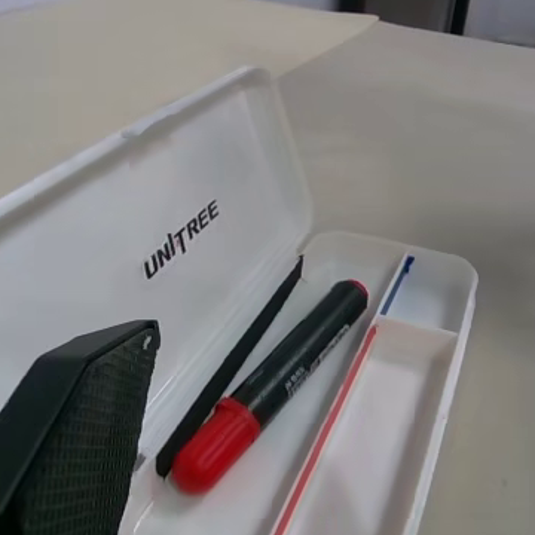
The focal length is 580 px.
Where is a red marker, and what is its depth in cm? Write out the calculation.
Position in the image: (241, 415)
Edge pixels: (253, 371), (287, 400)
Span in pixels = √((287 − 253)² + (400 − 371)²) = 45 px
Physical span ≈ 1.4 cm
Distance = focal length × physical span ÷ span in pixels = 580 × 1.4 ÷ 45 = 18.0 cm
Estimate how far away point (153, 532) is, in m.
0.15
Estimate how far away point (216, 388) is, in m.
0.18
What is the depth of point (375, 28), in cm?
68.7
